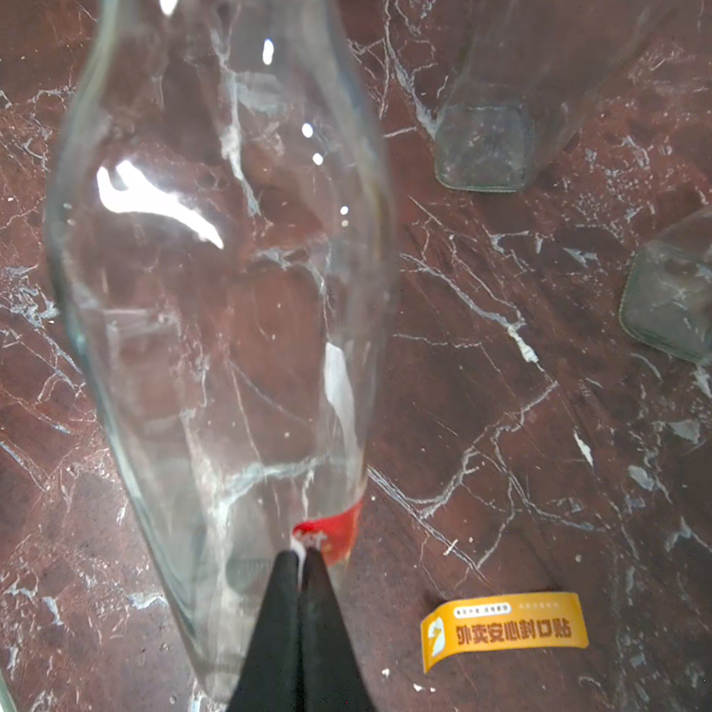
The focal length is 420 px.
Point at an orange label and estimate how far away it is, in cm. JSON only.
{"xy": [532, 619], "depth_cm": 19.5}
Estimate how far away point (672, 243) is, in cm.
22.2
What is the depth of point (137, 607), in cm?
21.0
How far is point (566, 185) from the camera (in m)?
0.232
